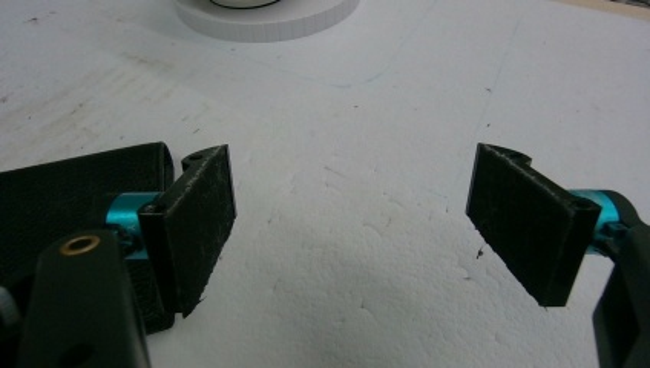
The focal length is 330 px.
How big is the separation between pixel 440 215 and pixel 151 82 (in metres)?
0.207

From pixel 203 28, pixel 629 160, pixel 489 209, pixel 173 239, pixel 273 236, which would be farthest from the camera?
pixel 203 28

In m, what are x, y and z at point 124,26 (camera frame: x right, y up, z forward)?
(-0.167, 0.131, 0.276)

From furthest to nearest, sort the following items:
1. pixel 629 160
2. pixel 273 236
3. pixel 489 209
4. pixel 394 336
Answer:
pixel 629 160
pixel 273 236
pixel 394 336
pixel 489 209

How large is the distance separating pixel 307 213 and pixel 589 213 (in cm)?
11.2

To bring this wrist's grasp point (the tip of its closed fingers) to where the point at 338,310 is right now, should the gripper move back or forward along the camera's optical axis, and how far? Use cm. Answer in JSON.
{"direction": "forward", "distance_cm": 2.1}

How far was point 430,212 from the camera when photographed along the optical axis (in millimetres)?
161

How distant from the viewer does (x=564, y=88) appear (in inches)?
8.50

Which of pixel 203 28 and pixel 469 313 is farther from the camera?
pixel 203 28

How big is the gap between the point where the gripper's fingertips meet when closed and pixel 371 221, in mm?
49

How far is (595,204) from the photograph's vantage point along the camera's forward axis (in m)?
0.074

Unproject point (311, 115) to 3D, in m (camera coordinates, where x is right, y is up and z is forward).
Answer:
(-0.008, 0.042, 0.205)

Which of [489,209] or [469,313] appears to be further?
[469,313]

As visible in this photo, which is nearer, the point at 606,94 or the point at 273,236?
the point at 273,236

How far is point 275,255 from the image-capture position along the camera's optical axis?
0.149 metres

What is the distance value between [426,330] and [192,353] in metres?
0.090

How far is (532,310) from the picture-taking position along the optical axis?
0.132m

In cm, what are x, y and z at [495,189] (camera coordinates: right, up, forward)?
(5.1, -0.2, 9.9)

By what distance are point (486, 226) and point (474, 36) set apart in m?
0.210

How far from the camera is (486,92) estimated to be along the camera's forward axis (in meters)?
0.215

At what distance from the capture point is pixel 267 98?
0.215 m

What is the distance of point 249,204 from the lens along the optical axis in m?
0.165

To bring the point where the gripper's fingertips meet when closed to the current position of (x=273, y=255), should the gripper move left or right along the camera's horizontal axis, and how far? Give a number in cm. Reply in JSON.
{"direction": "left", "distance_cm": 3.2}

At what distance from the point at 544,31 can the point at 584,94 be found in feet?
0.255

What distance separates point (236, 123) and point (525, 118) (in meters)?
0.173

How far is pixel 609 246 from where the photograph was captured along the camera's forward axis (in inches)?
2.94

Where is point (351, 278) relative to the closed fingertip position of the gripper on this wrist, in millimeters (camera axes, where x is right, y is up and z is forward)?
(3, -34, 29)
